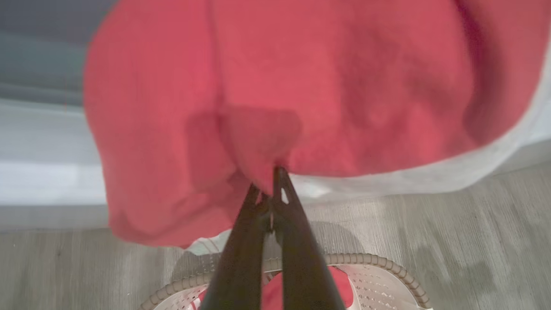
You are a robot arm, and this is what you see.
Operator: Length of the straight line joining the spot at pixel <492, 196> and the spot at pixel <136, 295>?
[A] 66.7 centimetres [B] 45.9 centimetres
Robot: A
Operator: Length of the straight line joining the spot at pixel <191, 284> and the spot at pixel <469, 273>?
[A] 5.3 centimetres [B] 22.5 centimetres [C] 10.9 centimetres [D] 46.2 centimetres
Robot: D
Operator: Length of the straight line joining the spot at pixel <509, 299> and the spot at pixel <44, 257>?
[A] 79.8 centimetres [B] 168.7 centimetres
Robot: A
Operator: How far back from the lens is the spot at pixel <191, 284>?
[A] 23.6 centimetres [B] 13.7 centimetres
Robot: A
Operator: Along the viewing direction, how far away is the spot at pixel <44, 257>?
[A] 61.6 centimetres [B] 23.1 centimetres [C] 37.7 centimetres [D] 100.7 centimetres
Robot: C
Operator: How far is the spot at pixel <492, 196> from me, looking through this camera?
[A] 45.3 centimetres [B] 22.2 centimetres [C] 92.5 centimetres
Robot: A
Operator: Does the spot at pixel <78, 281> fall at a range of less than 20 centimetres from the camera?
[A] Yes [B] No
Robot: B
